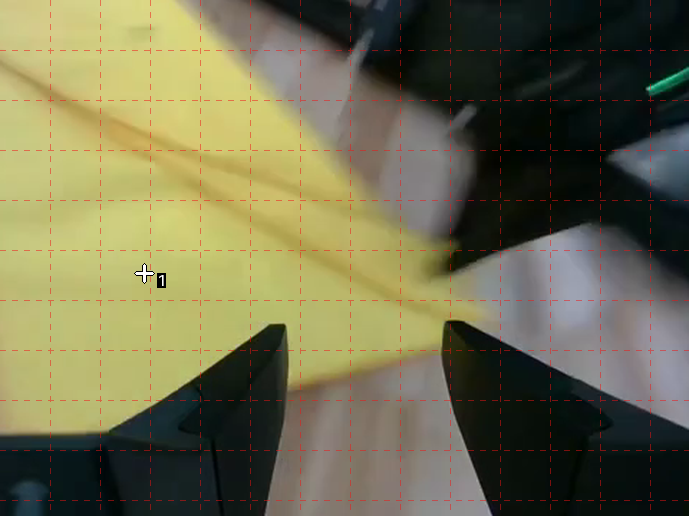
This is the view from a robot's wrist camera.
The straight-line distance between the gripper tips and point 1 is 0.12m.
